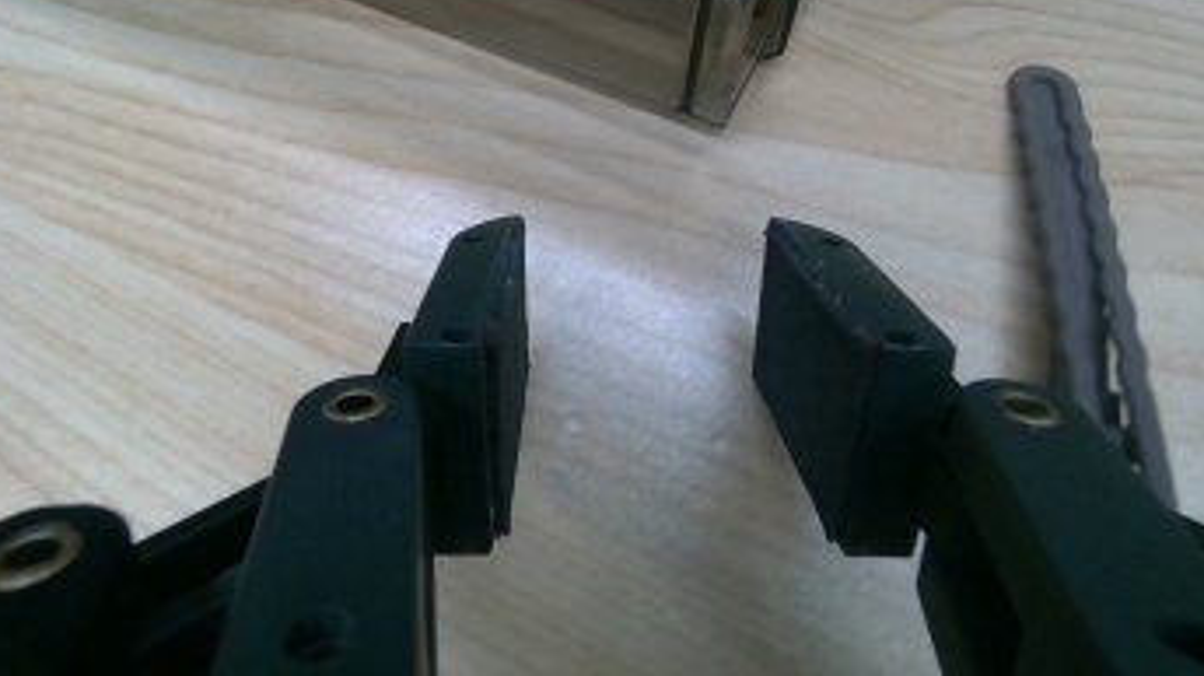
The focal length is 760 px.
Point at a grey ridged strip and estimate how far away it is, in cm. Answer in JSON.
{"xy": [1079, 236], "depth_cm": 11.2}
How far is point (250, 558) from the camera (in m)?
0.05
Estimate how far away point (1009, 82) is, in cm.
13.2
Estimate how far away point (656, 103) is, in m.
0.13
